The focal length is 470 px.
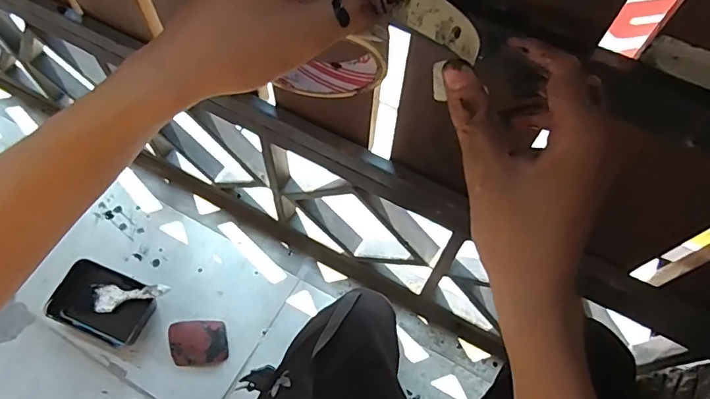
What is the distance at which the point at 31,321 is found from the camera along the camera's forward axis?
86.7 centimetres

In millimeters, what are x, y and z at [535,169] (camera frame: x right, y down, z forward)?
(91, -15, 237)

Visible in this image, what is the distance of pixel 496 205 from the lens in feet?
0.79

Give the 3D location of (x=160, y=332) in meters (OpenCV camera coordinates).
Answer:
(-0.361, 0.246, 0.875)

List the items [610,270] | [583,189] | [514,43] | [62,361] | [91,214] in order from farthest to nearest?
[91,214] > [62,361] > [610,270] > [514,43] > [583,189]

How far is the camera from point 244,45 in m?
0.23

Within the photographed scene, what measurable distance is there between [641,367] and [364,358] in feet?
1.22

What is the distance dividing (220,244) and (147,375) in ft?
0.88

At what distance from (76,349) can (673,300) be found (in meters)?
0.93

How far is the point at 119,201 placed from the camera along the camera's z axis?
1003 mm

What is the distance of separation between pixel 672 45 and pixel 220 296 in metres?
0.82

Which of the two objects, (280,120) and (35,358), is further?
(35,358)

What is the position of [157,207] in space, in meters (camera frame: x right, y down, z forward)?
(-0.418, 0.016, 0.998)

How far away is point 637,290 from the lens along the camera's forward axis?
533 mm

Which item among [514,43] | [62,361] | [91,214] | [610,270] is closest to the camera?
[514,43]

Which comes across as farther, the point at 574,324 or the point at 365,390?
the point at 365,390

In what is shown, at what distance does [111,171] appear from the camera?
0.27 metres

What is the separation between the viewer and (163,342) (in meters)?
0.86

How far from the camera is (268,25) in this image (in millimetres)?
232

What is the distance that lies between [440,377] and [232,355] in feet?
1.24

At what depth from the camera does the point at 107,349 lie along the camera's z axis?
2.795 ft

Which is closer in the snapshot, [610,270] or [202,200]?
[610,270]

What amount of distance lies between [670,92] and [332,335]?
511 mm
